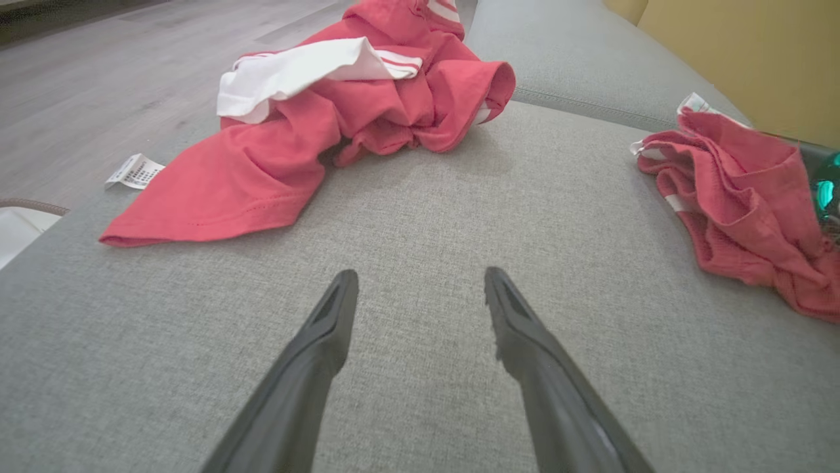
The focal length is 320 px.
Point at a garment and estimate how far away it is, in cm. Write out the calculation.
Location: (380, 84)
Edges: (132, 203), (465, 46)
Size in pixels = sqrt((465 - 132)^2 + (203 - 46)^2) = 368 px
Physical size ≈ 25.9 cm
Depth = focal length * physical size / size in pixels = 320 * 25.9 / 368 = 22.5 cm
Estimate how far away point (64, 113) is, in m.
0.885
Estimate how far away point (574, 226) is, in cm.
21.0
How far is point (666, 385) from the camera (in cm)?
14.8
